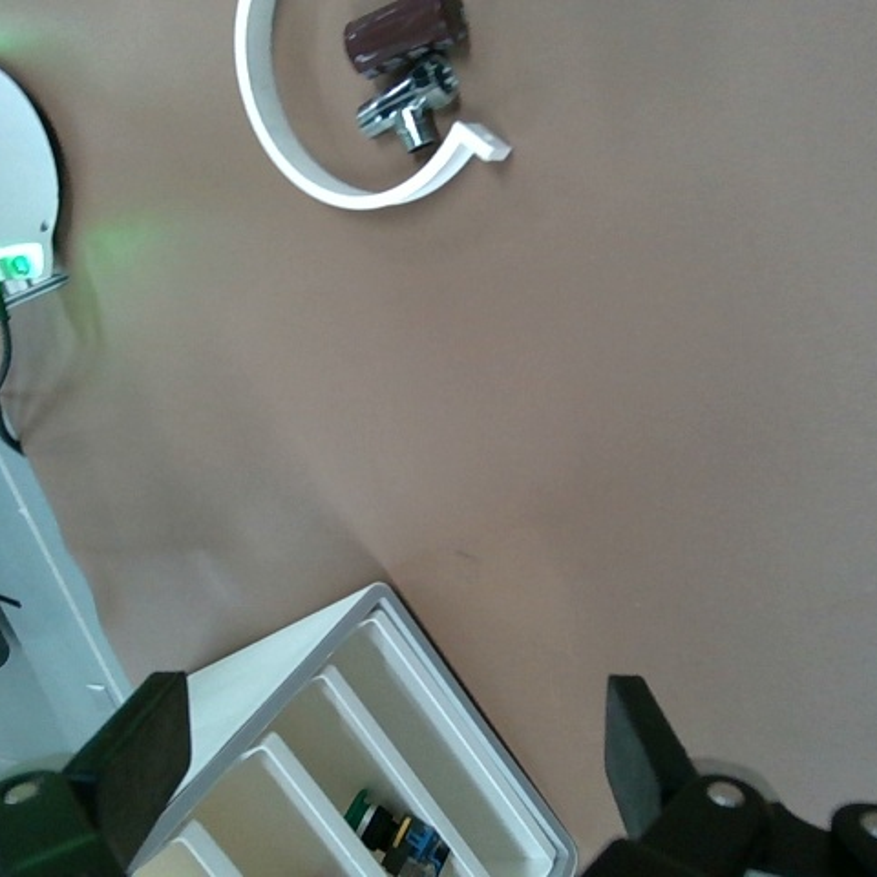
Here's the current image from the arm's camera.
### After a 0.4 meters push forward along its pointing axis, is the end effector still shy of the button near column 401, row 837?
No

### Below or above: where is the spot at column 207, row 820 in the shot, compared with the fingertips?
The spot at column 207, row 820 appears below the fingertips in the shot.

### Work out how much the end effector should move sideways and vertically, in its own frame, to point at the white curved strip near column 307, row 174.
Aligning the claw with the white curved strip near column 307, row 174 in the tool frame takes 7.2 centimeters left and 20.4 centimeters up.

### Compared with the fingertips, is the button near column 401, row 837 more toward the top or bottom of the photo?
The button near column 401, row 837 is closer to the bottom edge than the fingertips.

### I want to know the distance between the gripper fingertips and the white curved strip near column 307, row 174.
Measured from the fingertips, the white curved strip near column 307, row 174 is 35.9 centimeters away.

